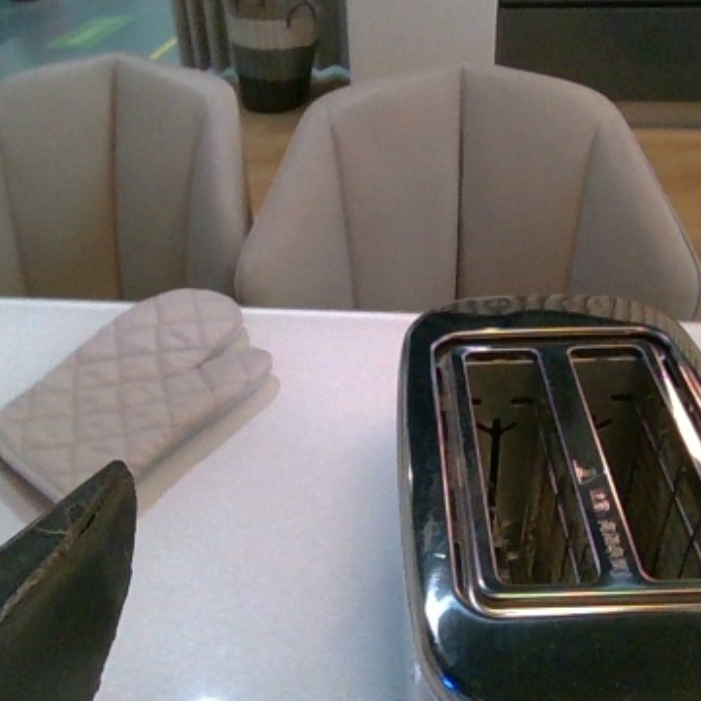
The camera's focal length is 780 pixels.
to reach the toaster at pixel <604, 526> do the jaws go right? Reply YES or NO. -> YES
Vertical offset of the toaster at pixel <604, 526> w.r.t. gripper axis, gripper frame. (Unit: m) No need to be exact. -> Shift 0.15 m down to line up.
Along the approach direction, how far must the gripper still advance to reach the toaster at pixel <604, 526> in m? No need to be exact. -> It's 0.14 m.
